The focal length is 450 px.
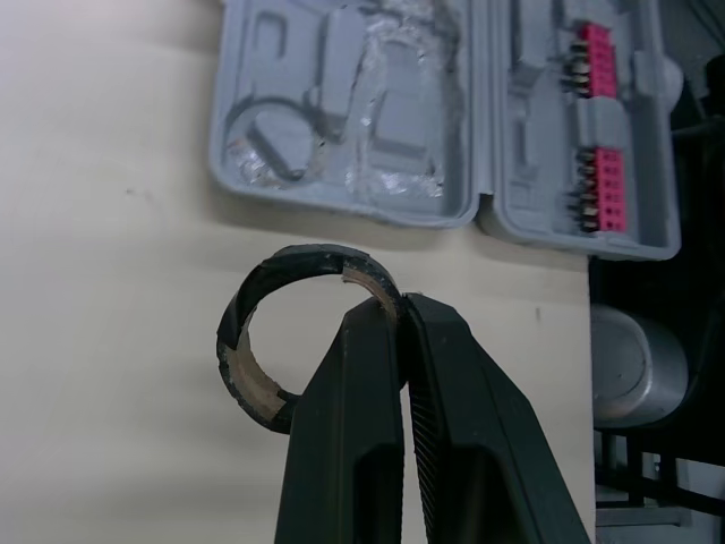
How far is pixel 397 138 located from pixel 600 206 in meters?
0.114

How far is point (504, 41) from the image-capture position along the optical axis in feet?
0.751

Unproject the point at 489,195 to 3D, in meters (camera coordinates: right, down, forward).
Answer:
(0.062, -0.037, 0.214)

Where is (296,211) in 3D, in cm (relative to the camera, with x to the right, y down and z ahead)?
(-2.9, -2.7, 19.8)

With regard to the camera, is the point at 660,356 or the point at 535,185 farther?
the point at 660,356

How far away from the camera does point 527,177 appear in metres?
0.230

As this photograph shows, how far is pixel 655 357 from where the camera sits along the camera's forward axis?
0.303 m

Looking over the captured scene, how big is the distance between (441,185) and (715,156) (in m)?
0.240

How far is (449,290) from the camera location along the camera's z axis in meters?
0.216

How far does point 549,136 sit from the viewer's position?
0.241m

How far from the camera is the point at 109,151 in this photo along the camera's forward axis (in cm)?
18.0

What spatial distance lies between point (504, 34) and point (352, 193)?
0.400 feet

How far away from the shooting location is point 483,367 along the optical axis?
71 millimetres

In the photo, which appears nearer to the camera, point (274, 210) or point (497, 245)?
point (274, 210)

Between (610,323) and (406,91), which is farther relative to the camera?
(610,323)

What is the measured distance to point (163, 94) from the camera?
18.9cm

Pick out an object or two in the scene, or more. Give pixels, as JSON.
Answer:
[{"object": "black ring-shaped tape roll", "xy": [298, 262]}]

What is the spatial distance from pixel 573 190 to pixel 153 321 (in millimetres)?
218
